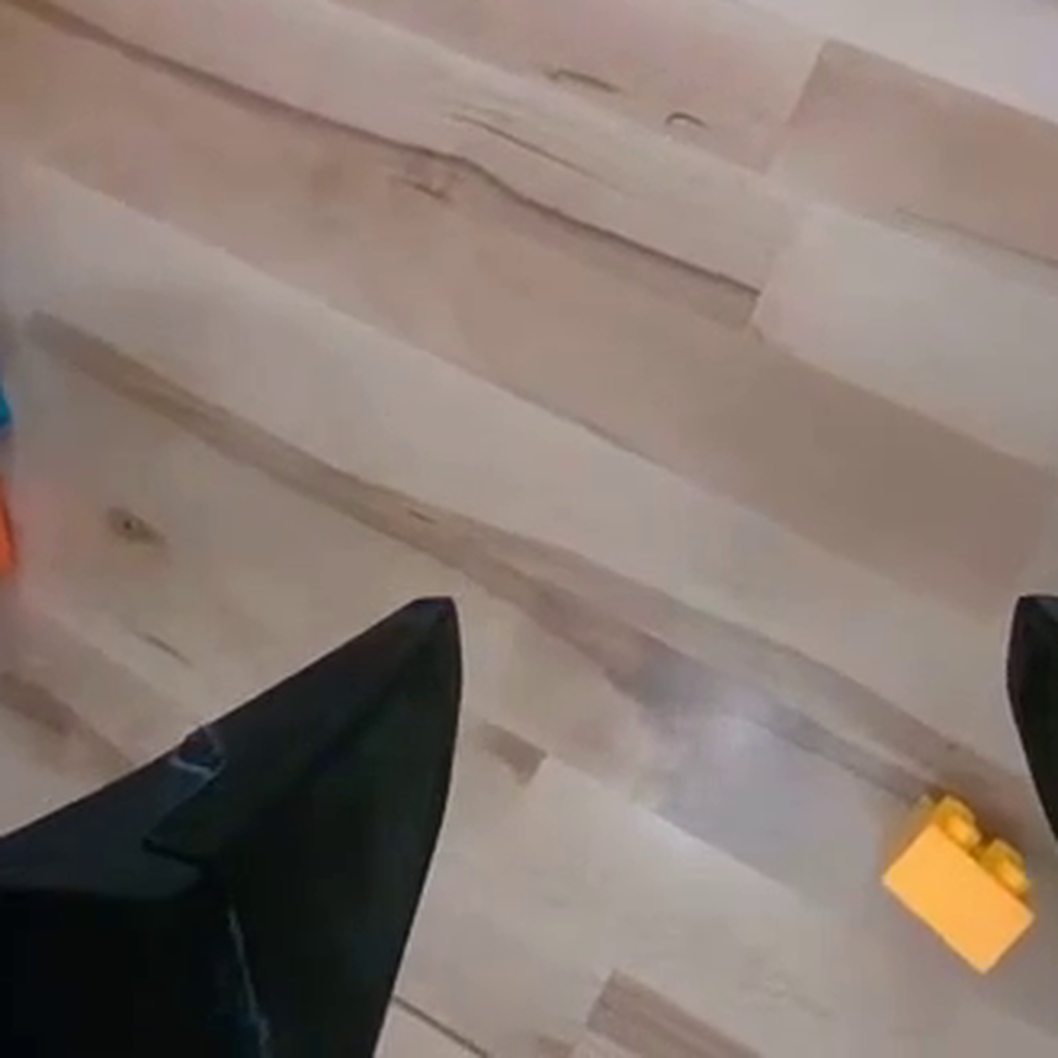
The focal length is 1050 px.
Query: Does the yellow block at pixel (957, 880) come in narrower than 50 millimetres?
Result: yes
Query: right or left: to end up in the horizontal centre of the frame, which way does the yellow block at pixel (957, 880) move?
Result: left
